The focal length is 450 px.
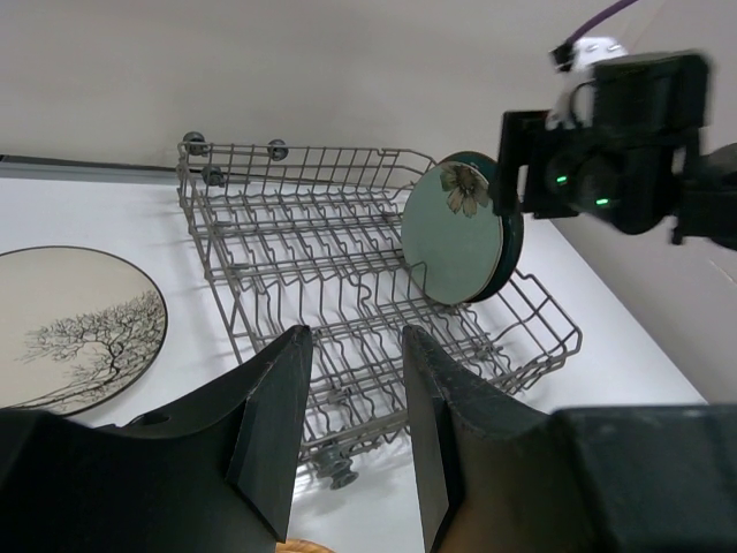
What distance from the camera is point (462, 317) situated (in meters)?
0.670

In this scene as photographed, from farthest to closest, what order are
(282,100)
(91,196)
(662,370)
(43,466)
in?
(662,370) → (282,100) → (91,196) → (43,466)

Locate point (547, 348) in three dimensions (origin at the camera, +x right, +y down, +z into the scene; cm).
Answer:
(26.8, 10.0, 68.4)

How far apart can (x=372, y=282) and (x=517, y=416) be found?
593 millimetres

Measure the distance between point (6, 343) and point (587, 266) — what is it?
3.048ft

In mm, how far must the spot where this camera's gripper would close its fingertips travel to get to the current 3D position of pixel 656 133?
266

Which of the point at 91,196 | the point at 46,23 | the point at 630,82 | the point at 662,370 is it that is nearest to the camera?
the point at 630,82

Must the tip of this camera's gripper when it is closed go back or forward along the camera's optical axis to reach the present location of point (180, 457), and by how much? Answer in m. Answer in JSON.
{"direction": "back", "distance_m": 0.099}

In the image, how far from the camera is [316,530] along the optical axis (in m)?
0.412

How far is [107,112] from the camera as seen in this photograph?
59.7 centimetres

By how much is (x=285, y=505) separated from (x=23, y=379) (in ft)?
1.411

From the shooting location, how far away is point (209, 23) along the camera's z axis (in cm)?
56.6

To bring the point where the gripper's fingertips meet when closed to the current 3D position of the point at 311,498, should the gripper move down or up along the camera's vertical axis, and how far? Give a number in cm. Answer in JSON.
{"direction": "down", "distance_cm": 19.1}

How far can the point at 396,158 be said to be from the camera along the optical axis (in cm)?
81.6

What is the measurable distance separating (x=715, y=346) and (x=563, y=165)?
0.628 meters

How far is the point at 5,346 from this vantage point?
0.426 metres

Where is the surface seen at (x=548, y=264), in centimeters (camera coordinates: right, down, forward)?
(33.9, -3.5, 86.2)

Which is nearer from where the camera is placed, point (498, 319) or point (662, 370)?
point (498, 319)

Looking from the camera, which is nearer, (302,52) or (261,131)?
(302,52)

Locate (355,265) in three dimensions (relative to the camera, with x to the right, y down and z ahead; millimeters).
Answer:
(-25, -26, 673)

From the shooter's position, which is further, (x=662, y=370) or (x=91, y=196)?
(x=662, y=370)

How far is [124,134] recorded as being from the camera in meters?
0.627

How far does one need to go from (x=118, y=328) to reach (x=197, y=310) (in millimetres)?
86

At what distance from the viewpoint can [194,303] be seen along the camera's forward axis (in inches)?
21.10

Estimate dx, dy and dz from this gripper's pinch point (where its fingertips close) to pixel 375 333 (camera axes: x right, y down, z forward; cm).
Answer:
(1.1, 5.1, 44.7)

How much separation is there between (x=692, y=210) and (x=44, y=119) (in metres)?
0.713

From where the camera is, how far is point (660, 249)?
83.6 centimetres
